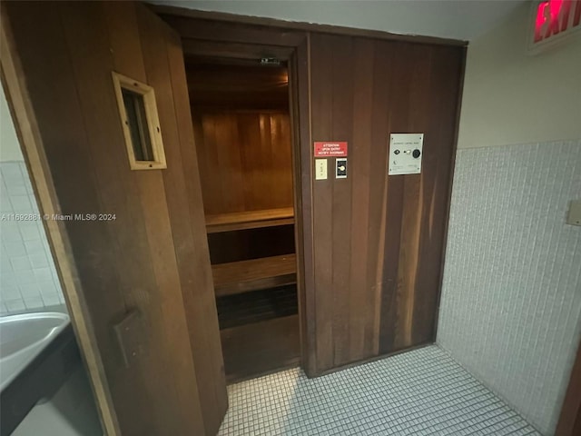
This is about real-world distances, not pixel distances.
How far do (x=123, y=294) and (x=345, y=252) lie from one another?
45.0 inches

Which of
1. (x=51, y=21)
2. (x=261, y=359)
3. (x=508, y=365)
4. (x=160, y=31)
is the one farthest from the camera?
(x=261, y=359)

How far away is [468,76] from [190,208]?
67.3 inches

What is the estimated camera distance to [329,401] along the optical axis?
149cm

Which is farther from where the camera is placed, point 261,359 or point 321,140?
point 261,359

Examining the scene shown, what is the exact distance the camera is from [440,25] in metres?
1.23

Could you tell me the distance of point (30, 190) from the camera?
0.95m

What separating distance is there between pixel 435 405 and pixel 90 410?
1.80 meters

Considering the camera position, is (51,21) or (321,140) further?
(321,140)

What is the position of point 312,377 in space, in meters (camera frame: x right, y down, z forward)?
(0.15, 1.09, 1.67)

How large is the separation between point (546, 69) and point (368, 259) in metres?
1.23

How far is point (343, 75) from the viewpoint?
50.4 inches

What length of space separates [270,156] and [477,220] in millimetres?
2148

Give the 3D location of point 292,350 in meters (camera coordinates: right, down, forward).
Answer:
(0.02, 1.05, 1.93)

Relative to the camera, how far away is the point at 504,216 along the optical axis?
52.4 inches

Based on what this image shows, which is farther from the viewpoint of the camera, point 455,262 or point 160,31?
point 455,262

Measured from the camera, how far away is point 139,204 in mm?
839

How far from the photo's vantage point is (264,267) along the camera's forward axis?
2.46 meters

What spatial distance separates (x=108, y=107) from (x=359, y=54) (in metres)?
1.18

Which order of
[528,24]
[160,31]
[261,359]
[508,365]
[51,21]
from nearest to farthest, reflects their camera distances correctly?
[51,21]
[160,31]
[528,24]
[508,365]
[261,359]

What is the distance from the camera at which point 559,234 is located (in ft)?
3.65

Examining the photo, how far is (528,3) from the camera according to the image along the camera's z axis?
1.10 meters

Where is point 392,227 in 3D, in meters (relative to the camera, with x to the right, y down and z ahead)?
(0.66, 0.06, 1.56)
